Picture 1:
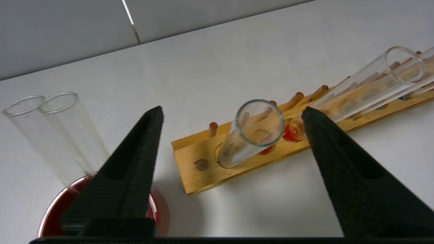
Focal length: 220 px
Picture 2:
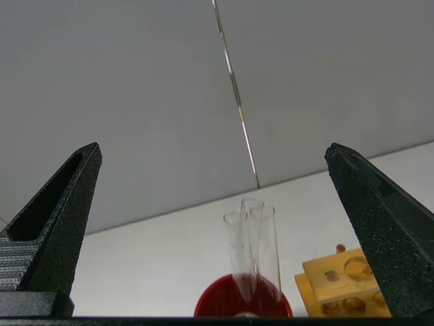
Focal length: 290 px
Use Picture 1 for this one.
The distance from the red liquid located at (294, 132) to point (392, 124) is 19.8cm.
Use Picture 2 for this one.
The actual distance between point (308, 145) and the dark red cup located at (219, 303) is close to 25.1cm.
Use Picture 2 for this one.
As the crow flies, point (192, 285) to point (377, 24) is 37.4cm.
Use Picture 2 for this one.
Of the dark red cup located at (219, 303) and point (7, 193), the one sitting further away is point (7, 193).
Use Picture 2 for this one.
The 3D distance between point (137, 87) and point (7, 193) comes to 27.0cm.
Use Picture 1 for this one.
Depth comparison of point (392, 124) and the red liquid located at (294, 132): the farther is point (392, 124).
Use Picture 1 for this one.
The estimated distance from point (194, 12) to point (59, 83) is 20.2cm.
